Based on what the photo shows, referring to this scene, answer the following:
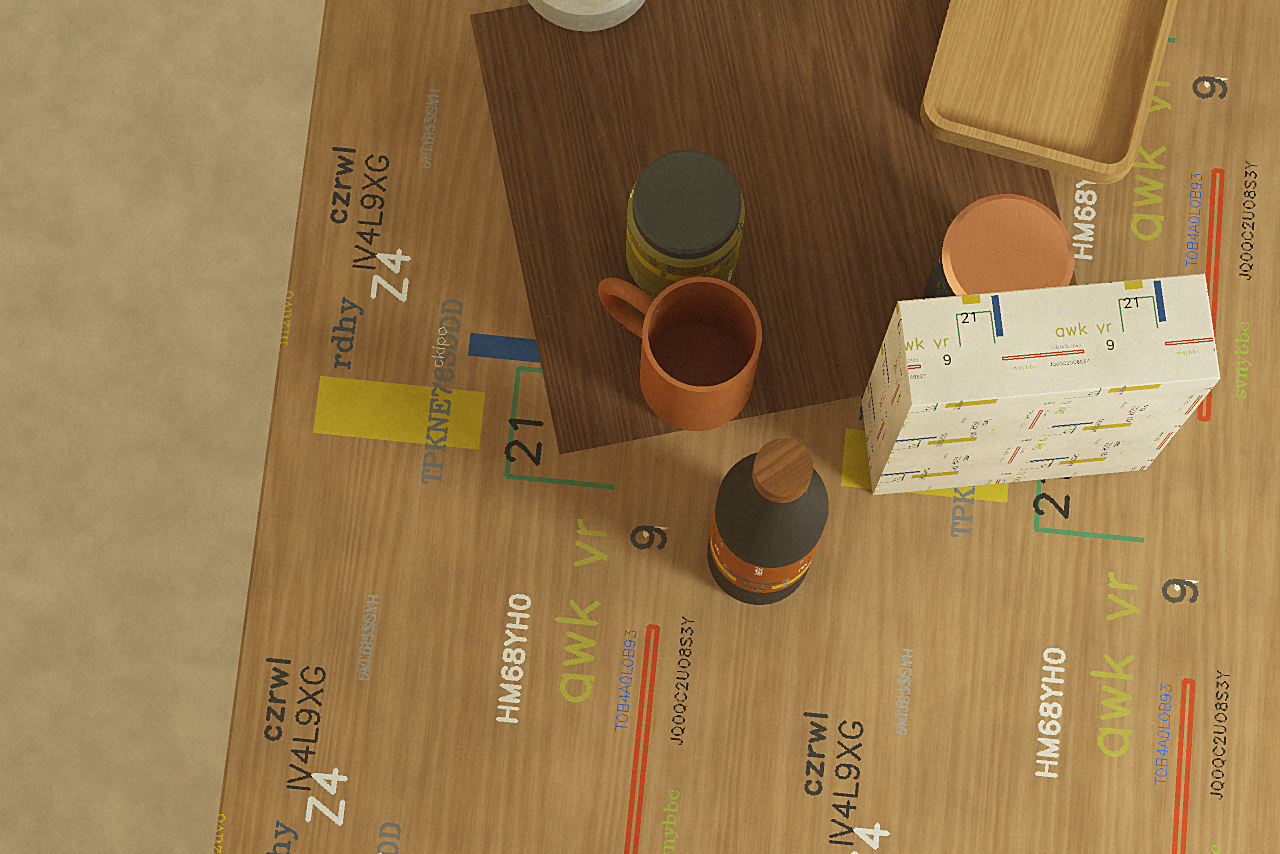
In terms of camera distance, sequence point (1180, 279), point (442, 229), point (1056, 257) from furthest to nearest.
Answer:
point (442, 229), point (1056, 257), point (1180, 279)

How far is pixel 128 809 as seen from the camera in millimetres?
2561

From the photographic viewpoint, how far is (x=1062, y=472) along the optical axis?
5.805 feet

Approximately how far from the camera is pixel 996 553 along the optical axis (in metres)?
1.77

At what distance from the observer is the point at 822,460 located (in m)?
1.78

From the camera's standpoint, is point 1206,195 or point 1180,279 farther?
point 1206,195

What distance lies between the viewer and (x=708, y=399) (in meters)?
1.71

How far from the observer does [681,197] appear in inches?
67.25

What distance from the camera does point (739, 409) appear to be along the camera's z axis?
178.1 cm

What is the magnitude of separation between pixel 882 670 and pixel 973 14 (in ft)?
1.32

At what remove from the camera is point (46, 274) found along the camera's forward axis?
8.749 feet

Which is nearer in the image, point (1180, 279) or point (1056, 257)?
point (1180, 279)

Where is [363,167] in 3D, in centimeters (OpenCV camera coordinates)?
(-16.5, -15.5, 182.1)

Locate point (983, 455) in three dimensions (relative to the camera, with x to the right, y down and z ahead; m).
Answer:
(0.191, 0.016, 1.702)

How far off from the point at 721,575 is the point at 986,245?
23.8 centimetres

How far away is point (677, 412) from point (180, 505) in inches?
38.07

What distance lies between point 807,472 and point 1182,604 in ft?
1.08
